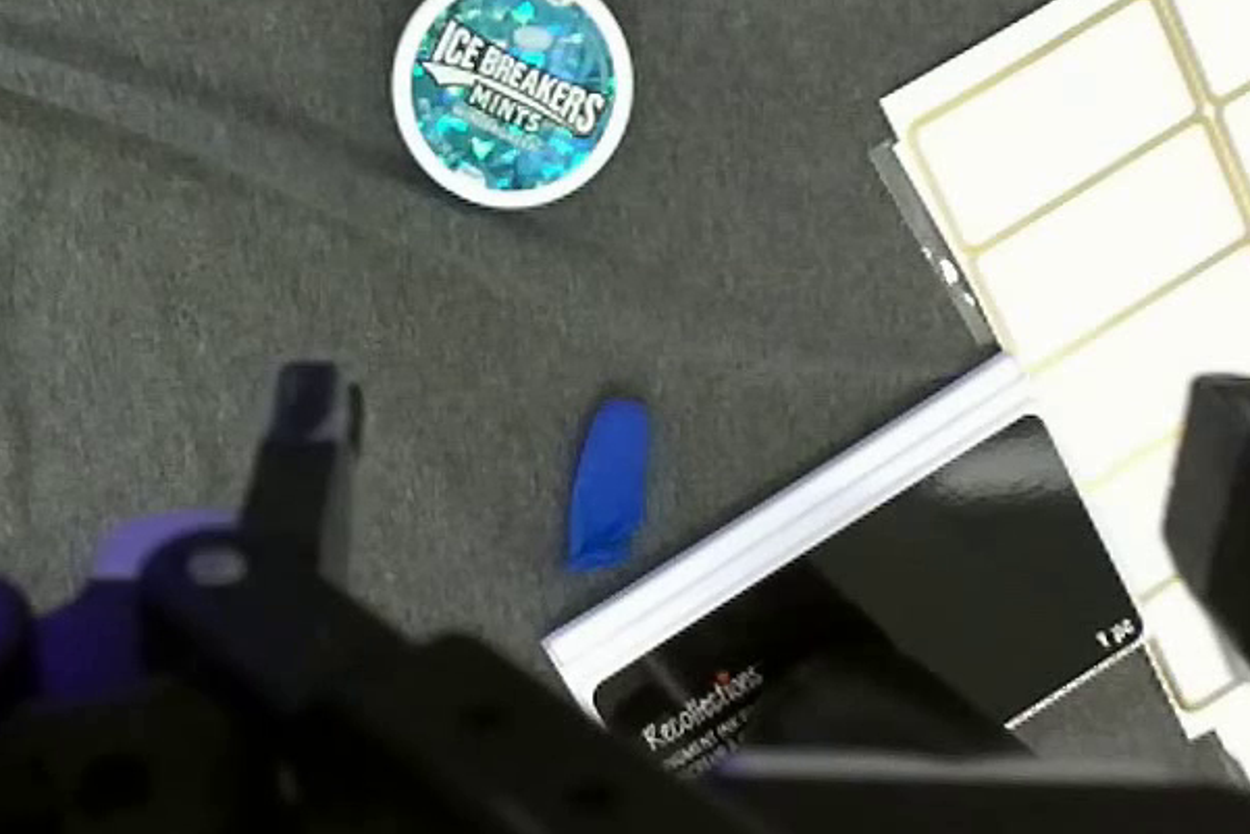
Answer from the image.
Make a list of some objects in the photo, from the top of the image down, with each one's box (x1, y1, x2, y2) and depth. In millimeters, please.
- black and white package: [545, 360, 1142, 772]; 530 mm
- blue plastic object: [566, 397, 649, 572]; 511 mm

